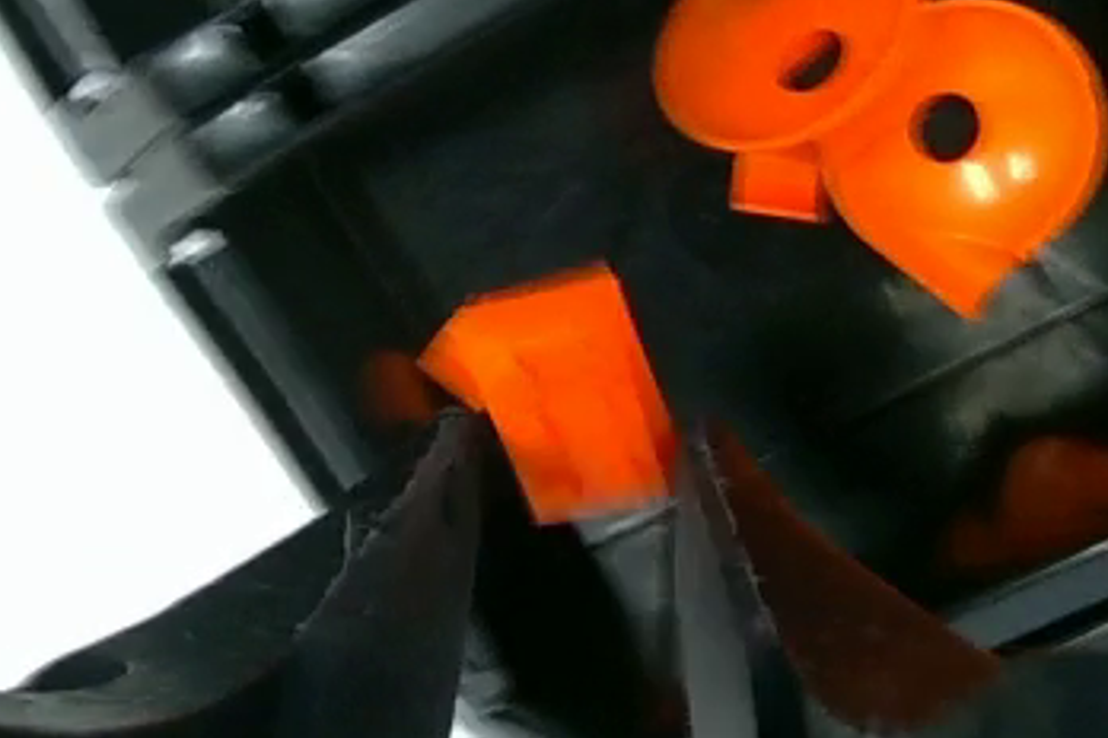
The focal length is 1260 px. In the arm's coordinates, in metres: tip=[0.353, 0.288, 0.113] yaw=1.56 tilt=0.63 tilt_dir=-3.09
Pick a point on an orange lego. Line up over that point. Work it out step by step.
Orange lego: pixel (546, 357)
Going straight down, the gripper lands at: (573, 436)
Offset right in the image ≈ -0.003 m
Offset up in the image ≈ 0.010 m
Image right, in the arm's axes = (cos(yaw), sin(yaw)) = (cos(1.56), sin(1.56)) = (0.011, 1.000)
Image up, in the arm's axes = (-sin(yaw), cos(yaw)) = (-1.000, 0.011)
Move = offset right × image right + offset up × image up = -0.003 × (0.011, 1.000) + 0.010 × (-1.000, 0.011) = (-0.010, -0.003) m
New position = tip + move = (0.353, 0.288) + (-0.010, -0.003) = (0.343, 0.285) m
Length of the move = √((-0.010)² + (-0.003)²) = 0.010 m
Lined up already (within 0.02 m)? 0.010 < 0.02, so yes
